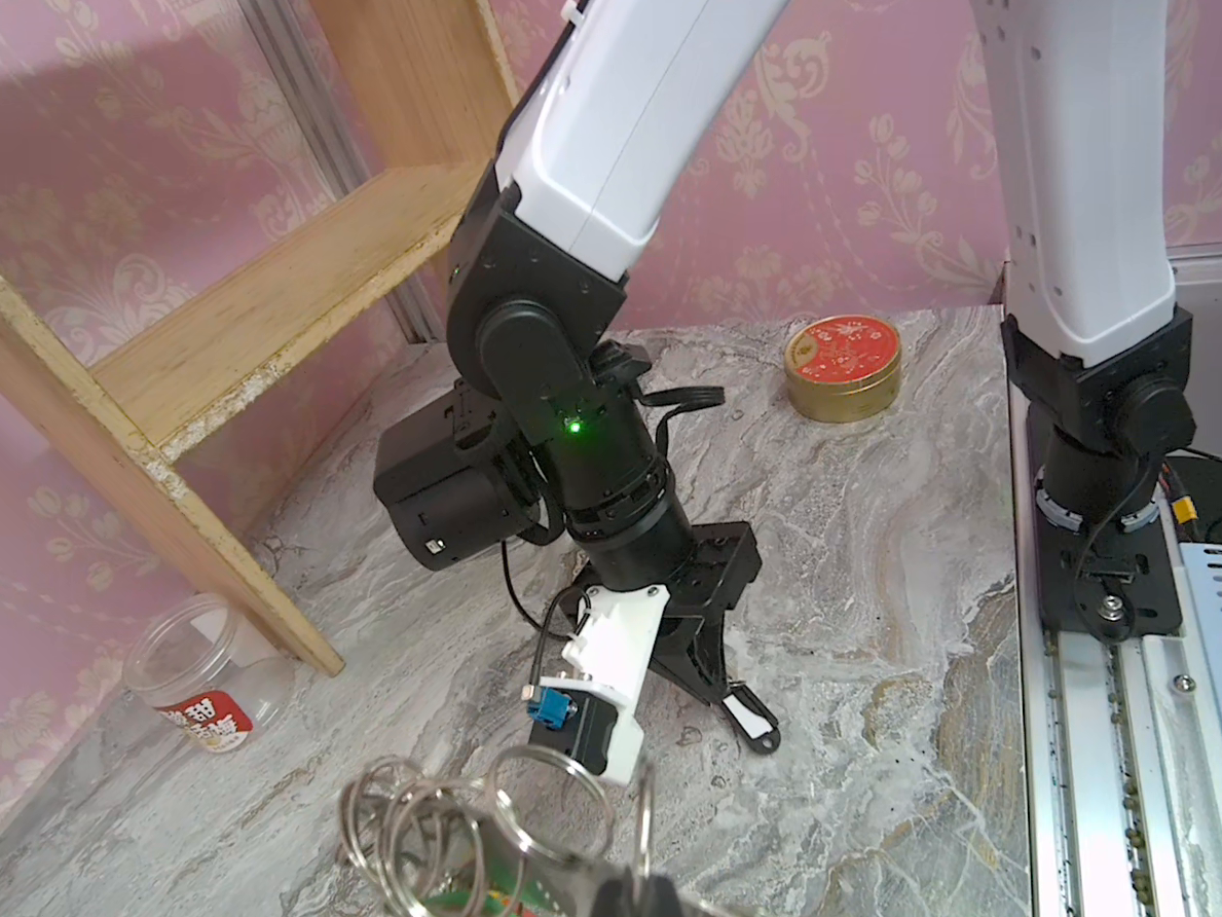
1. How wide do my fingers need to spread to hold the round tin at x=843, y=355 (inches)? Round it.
Approx. 4 in.
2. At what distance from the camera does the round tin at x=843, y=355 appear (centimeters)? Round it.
Approx. 60 cm.
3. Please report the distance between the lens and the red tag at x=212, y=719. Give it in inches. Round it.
Approx. 20 in.
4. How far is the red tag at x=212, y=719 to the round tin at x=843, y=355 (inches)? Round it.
Approx. 22 in.
